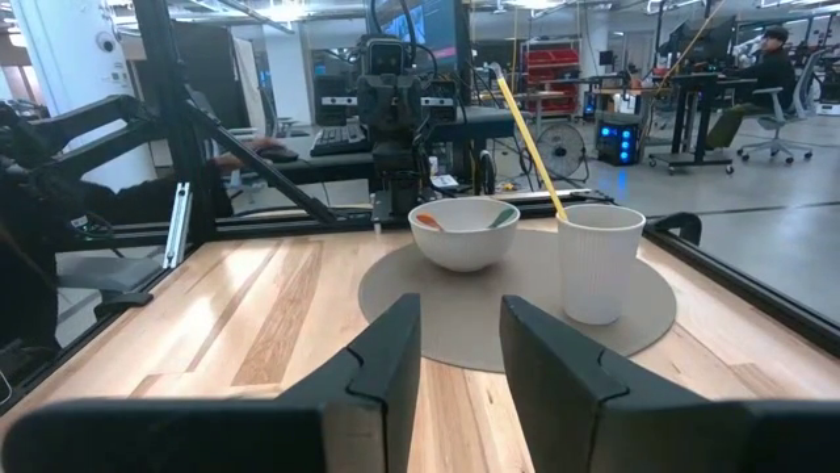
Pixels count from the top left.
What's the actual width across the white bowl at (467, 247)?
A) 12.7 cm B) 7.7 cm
A

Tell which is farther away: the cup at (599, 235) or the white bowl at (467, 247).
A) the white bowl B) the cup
A

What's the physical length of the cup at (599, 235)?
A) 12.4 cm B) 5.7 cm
A

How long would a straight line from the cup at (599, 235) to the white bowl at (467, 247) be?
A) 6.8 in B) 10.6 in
A

